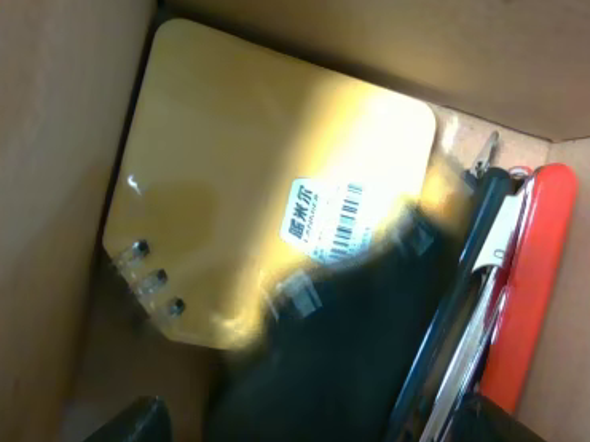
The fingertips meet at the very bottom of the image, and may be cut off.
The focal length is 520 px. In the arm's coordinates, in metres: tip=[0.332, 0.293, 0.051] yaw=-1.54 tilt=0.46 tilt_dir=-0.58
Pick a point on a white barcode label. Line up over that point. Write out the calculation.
White barcode label: at (329, 221)
Where the gripper would land: (264, 375)
Offset right in the picture: about 0.018 m
Offset up in the picture: about 0.038 m
Picture right, in the arm's axes = (cos(yaw), sin(yaw)) = (cos(-1.54), sin(-1.54)) = (0.031, -1.000)
Picture up, in the arm's axes = (-sin(yaw), cos(yaw)) = (1.000, 0.031)
Move = offset right * picture right + offset up * picture up = 0.018 * (0.031, -1.000) + 0.038 * (1.000, 0.031) = (0.039, -0.017) m
New position = tip + move = (0.332, 0.293) + (0.039, -0.017) = (0.371, 0.276) m
Length of the move = sqrt(0.039^2 + (-0.017)^2) = 0.043 m
Lined up to begin with (within 0.02 m)? 0.043 >= 0.02, so no
